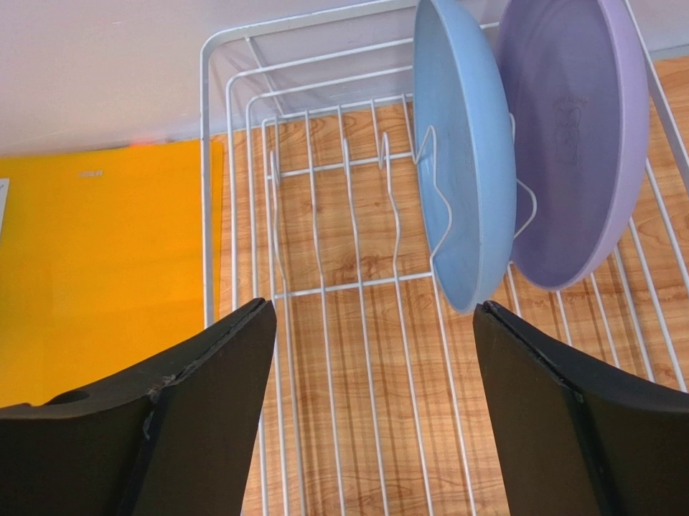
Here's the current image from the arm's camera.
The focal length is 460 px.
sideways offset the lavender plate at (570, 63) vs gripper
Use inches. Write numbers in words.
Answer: five inches to the right
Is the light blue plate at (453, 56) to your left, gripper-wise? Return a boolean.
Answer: false
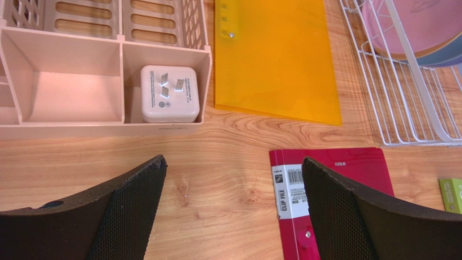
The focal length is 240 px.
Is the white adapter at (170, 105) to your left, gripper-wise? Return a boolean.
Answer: true
